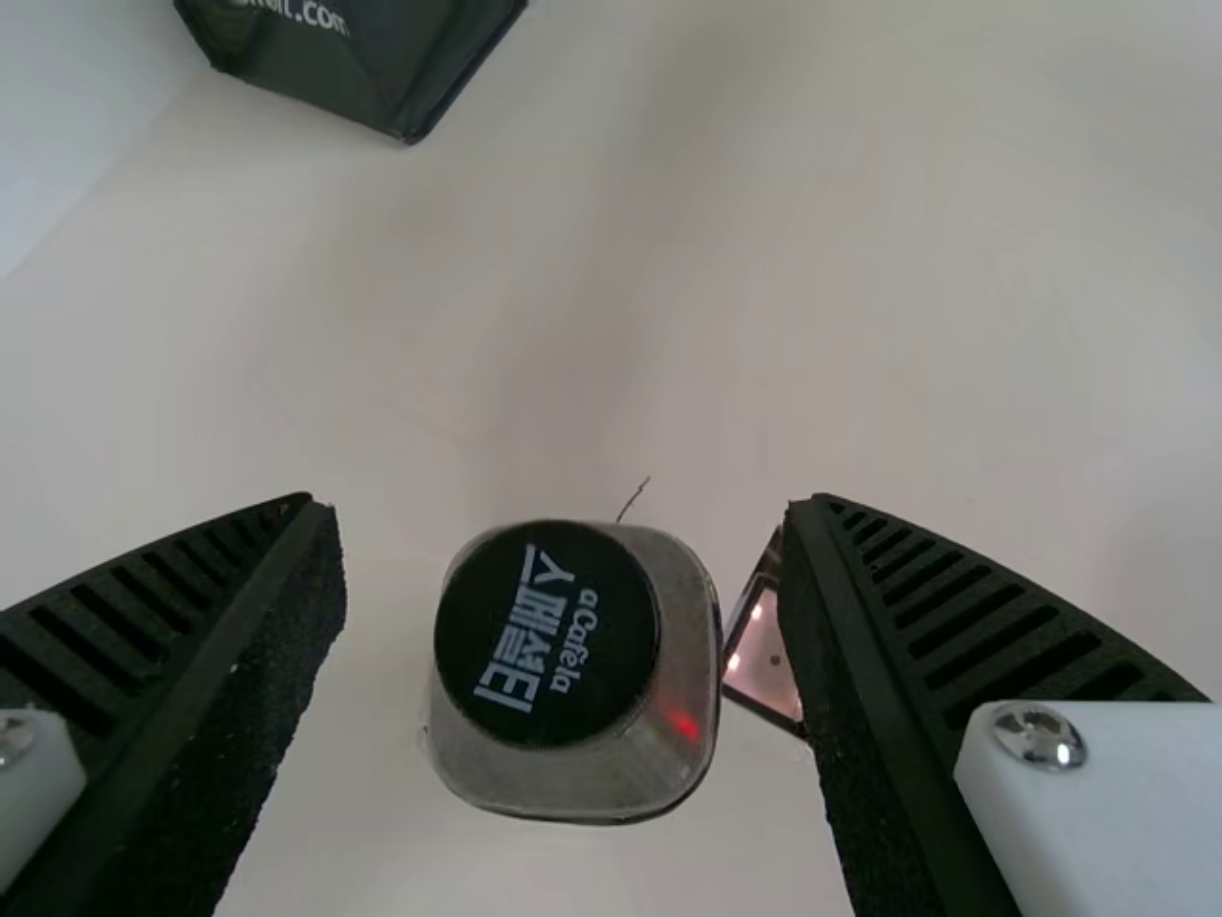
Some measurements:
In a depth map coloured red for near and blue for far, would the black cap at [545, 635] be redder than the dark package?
yes
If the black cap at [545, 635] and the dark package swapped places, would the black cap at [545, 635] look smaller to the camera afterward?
yes
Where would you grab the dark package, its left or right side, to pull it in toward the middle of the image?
right
